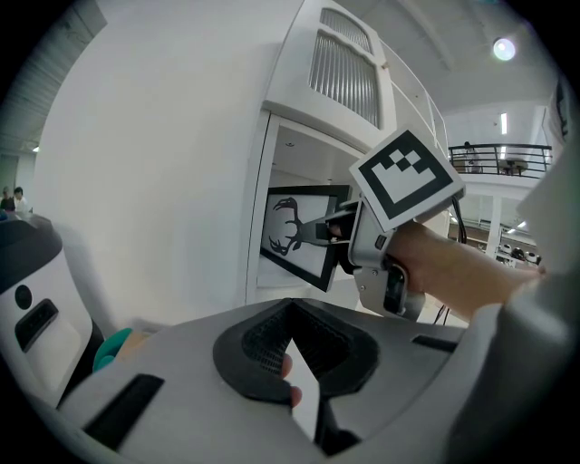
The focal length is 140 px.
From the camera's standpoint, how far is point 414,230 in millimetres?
92

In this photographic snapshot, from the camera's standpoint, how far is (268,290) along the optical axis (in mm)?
458

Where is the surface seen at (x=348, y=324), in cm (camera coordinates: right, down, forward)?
(3.2, 5.3, 6.4)

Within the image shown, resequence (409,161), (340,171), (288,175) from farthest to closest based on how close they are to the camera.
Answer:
(288,175) > (340,171) > (409,161)

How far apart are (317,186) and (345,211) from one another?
9.3 cm

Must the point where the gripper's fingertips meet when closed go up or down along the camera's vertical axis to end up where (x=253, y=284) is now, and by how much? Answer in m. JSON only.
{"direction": "down", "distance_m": 0.028}

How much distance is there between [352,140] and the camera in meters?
0.202

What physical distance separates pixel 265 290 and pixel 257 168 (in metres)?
0.409

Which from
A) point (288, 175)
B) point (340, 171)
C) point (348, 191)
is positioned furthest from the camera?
point (288, 175)

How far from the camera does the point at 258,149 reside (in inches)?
6.55

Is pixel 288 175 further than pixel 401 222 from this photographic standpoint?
Yes

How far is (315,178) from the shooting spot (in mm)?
434

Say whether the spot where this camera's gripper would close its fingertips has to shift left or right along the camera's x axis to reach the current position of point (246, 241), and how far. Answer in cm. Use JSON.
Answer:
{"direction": "left", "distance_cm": 7.0}

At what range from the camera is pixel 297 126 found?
0.583 ft

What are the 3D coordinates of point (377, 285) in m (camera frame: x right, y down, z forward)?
(0.078, 0.050, 0.108)

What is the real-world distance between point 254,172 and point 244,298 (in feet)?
0.624

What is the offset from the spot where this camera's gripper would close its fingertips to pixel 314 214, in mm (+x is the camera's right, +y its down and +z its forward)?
(28, -79, 96)

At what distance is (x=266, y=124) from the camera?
0.162 m

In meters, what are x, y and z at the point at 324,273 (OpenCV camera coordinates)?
(0.049, 0.061, 0.191)

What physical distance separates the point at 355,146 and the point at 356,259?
0.727ft

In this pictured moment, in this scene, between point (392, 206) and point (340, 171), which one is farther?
point (340, 171)

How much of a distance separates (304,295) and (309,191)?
44.3cm

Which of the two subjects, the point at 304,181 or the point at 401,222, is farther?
the point at 304,181

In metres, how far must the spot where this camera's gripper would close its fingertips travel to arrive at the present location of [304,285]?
0.425

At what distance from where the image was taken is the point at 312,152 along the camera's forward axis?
24.6cm

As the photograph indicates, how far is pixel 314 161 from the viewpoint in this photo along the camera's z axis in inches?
11.55

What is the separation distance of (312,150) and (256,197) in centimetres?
15.1
